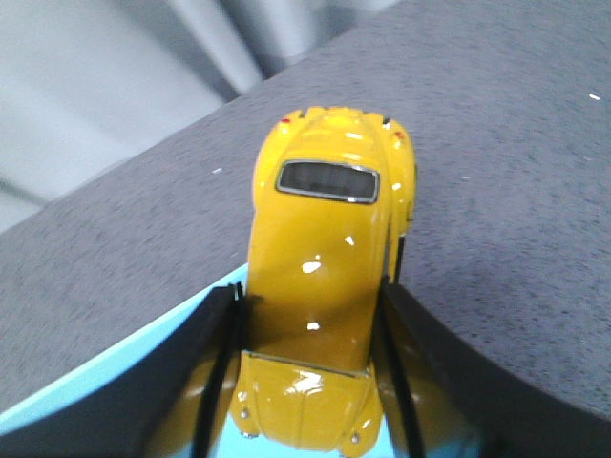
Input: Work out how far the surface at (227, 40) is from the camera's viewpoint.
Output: 38.8 cm
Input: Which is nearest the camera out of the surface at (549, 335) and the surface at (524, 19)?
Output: the surface at (549, 335)
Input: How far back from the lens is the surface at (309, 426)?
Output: 11.9 cm
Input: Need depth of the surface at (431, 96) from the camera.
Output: 38.9 cm
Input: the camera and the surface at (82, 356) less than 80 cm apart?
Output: yes
